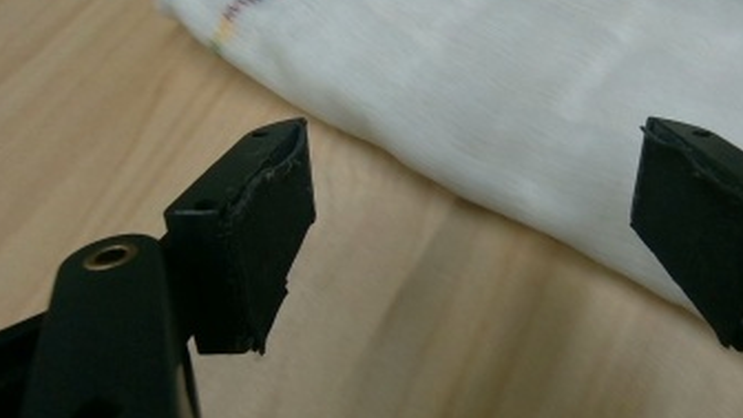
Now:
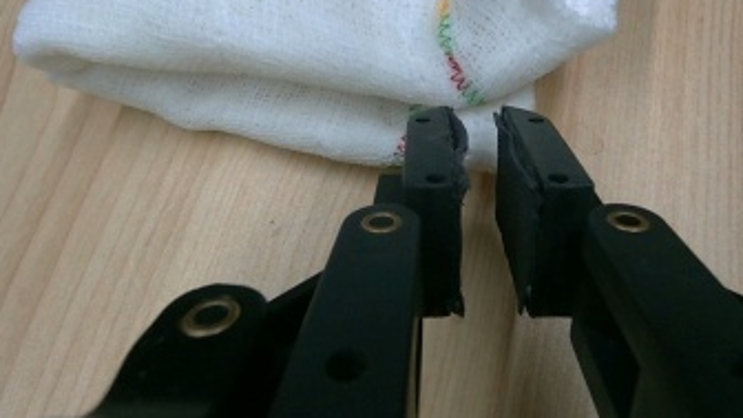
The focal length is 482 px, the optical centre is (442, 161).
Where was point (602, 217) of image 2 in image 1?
on the gripper
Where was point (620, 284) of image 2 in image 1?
on the gripper
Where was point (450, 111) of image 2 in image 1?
on the gripper
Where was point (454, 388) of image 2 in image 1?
out of view
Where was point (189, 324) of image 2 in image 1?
on the gripper
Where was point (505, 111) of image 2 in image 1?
on the gripper
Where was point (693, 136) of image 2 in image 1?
out of view
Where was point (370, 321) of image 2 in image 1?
on the gripper
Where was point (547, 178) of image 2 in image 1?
on the gripper
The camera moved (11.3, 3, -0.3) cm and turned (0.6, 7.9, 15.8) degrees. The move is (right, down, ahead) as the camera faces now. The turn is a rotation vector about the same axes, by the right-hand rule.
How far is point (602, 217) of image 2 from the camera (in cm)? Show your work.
Same point in image 1: it moves with the camera, so can't triangulate
Estimated depth ≈ 7.3 cm
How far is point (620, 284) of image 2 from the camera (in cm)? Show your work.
Same point in image 1: it moves with the camera, so can't triangulate
Estimated depth ≈ 6.2 cm
